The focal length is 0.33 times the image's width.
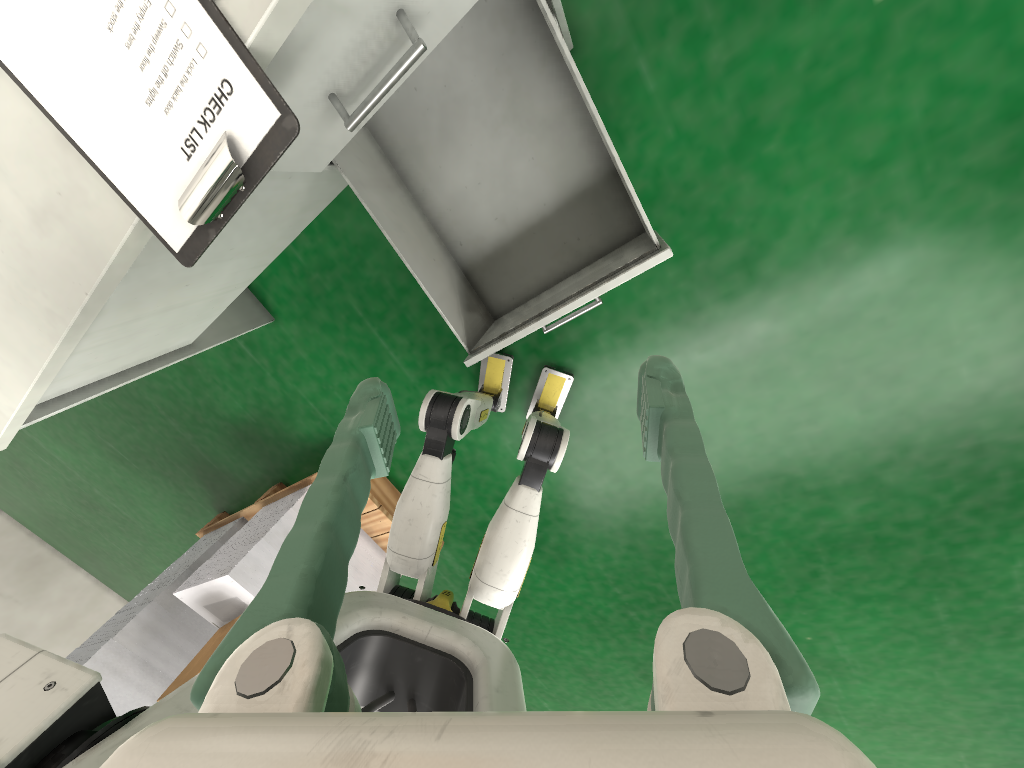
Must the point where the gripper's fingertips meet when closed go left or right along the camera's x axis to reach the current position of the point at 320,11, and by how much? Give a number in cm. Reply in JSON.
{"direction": "left", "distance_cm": 17.2}

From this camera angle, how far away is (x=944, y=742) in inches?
65.51

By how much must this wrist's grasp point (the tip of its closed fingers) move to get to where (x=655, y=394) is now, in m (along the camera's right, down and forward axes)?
(0.054, -0.002, -0.037)

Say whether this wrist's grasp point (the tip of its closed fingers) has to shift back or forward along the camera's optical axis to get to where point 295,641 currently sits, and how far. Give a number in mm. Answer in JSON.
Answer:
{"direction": "back", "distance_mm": 108}

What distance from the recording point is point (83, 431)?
2066 millimetres

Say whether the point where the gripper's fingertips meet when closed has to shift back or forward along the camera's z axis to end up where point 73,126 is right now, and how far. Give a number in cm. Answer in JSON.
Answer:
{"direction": "forward", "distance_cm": 18.0}

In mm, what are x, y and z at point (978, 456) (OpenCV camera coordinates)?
(1319, 205, 1045)

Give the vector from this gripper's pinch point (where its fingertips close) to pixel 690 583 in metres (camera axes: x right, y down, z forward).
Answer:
(0.036, 0.035, -0.100)

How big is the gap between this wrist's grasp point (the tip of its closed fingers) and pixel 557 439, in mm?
579

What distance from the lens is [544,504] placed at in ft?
4.995

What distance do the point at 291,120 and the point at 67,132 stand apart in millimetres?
255

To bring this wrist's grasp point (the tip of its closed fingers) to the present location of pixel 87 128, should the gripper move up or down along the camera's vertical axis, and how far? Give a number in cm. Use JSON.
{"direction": "up", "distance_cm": 25.1}

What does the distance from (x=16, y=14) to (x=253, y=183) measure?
230mm

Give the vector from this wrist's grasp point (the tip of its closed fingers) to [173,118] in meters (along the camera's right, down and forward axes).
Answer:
(-0.303, -0.244, 0.154)

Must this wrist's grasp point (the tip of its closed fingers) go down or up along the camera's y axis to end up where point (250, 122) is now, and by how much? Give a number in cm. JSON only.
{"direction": "up", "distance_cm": 23.1}

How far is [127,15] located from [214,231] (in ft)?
0.534

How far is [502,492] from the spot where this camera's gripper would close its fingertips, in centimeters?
144.0

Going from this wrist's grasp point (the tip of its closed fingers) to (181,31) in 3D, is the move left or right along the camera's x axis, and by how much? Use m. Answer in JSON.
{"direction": "left", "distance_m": 0.265}

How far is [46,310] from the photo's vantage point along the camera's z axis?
1.639 ft

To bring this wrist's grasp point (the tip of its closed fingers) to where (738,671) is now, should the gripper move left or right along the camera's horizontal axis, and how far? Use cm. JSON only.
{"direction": "right", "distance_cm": 3.4}
